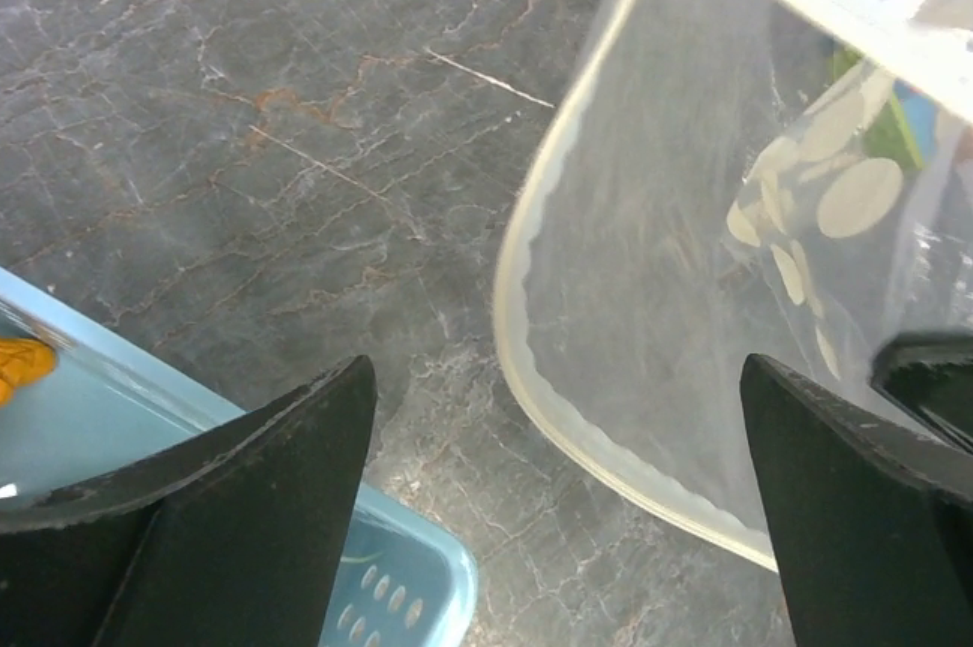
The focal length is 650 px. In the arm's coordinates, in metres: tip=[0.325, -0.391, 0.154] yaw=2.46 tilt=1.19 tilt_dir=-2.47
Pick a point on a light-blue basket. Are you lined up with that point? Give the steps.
Light-blue basket: pixel (29, 448)
Spot straight below the gripper: (397, 411)
Gap right in the picture ≈ -0.120 m
Gap up in the picture ≈ -0.016 m
Picture right, in the arm's axes = (cos(yaw), sin(yaw)) = (cos(2.46), sin(2.46)) = (-0.777, 0.630)
Picture up, in the arm's axes = (-sin(yaw), cos(yaw)) = (-0.630, -0.777)
Move = gap right × picture right + gap up × picture up = -0.120 × (-0.777, 0.630) + (-0.016) × (-0.630, -0.777) = (0.103, -0.063) m
Goal = tip + move = (0.325, -0.391) + (0.103, -0.063) = (0.428, -0.454) m
Distance to move = √(0.103² + (-0.063)²) = 0.121 m
Lined up (within 0.02 m)? 0.121 ≥ 0.02, so no
